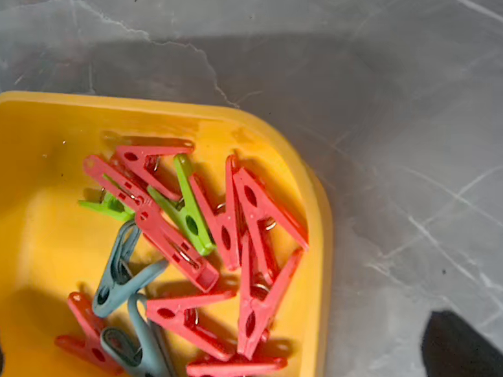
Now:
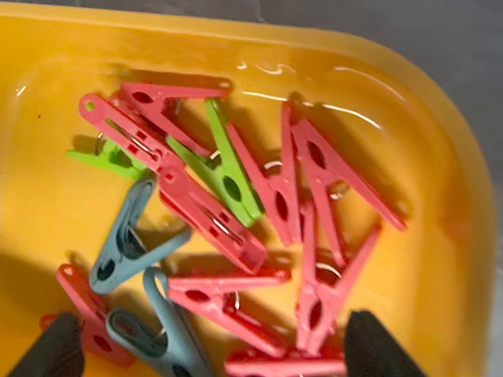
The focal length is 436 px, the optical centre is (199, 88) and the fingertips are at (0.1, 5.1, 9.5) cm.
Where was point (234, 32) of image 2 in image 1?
[180, 110]
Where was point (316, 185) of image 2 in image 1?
[250, 220]
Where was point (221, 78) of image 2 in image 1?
[186, 140]
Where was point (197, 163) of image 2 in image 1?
[168, 206]
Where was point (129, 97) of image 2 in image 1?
[121, 157]
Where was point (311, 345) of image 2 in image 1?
[247, 350]
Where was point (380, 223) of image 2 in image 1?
[300, 248]
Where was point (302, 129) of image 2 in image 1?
[241, 177]
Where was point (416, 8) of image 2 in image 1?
[323, 75]
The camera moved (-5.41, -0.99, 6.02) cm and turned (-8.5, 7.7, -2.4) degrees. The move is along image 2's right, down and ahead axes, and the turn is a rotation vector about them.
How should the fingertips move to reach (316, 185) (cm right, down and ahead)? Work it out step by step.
In image 1: (250, 220)
Lens distortion: small
Corrected for the turn = (250, 220) rotated by (8.5, -7.7, 2.4) degrees = (186, 152)
Parallax in x = 186 - 316 = -130 px
Pixels from centre = 186 - 199 = -13 px
Depth = (focal length * move right - pixels from centre * move ahead) / parallax = (436 * (-5.41) - (-13) * 6.02) / (-130) = (-2358.76 - (-78.26)) / (-130) = -2280.5 / (-130) = 17.5 cm
Right of the camera ~ 4.7 cm
Down from the camera ~ 3.6 cm
From the fingertips = (right, down, depth) - fingertips = (4.7, 3.6, 17.5) - (0.1, 5.1, 9.5) = (4.6, -1.5, 8.0) cm
Would the fingertips close on that exact spot? no
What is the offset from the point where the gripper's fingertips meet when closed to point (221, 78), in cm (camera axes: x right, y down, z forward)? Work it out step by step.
In image 1: (186, 140)
Lens distortion: small
Corrected for the turn = (186, 140) rotated by (8.5, -7.7, 2.4) degrees = (126, 73)
Parallax in x = 126 - 221 = -95 px
Pixels from centre = 126 - 199 = -73 px
Depth = (focal length * move right - pixels from centre * move ahead) / parallax = (436 * (-5.41) - (-73) * 6.02) / (-95) = (-2358.76 - (-439.46)) / (-95) = -1919.3 / (-95) = 20.2 cm
Right of the camera = (x - centre x) * depth / focal length = (221 - 199) * 20.2 / 436 = 1.0 cm
Down from the camera = (y - centre y) * depth / focal length = (78 - 88) * 20.2 / 436 = -0.5 cm
From the fingertips = (right, down, depth) - fingertips = (1.0, -0.5, 20.2) - (0.1, 5.1, 9.5) = (0.9, -5.6, 10.7) cm
Would the fingertips close on that exact spot? no
